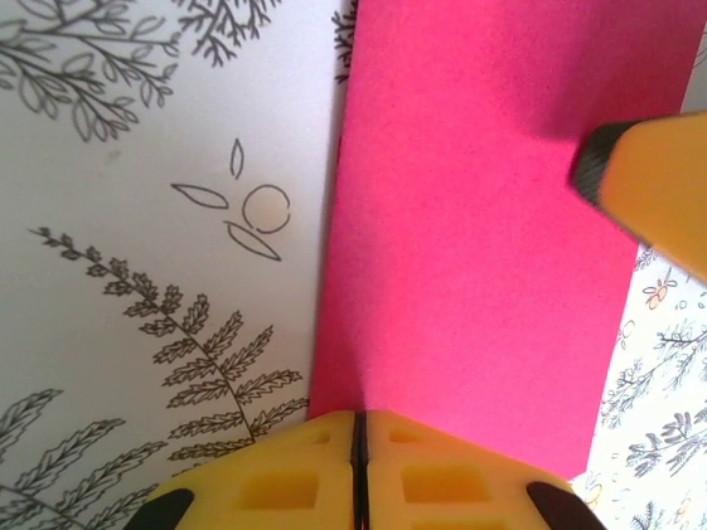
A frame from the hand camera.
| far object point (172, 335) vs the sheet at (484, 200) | sheet at (484, 200) |
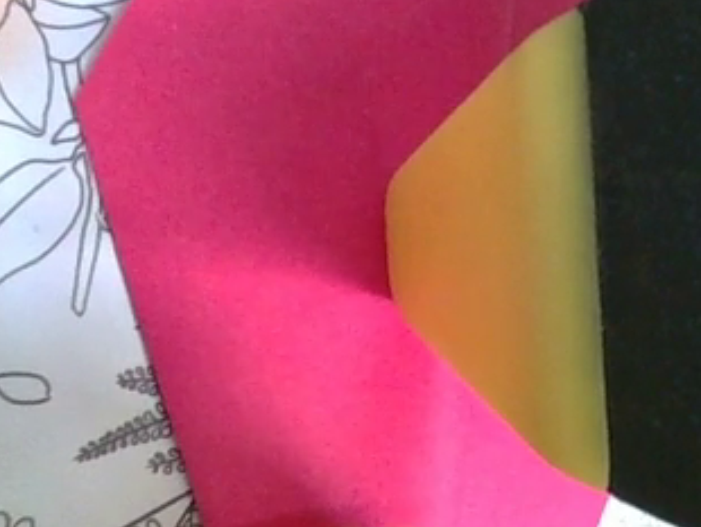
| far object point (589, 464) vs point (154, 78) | point (154, 78) |
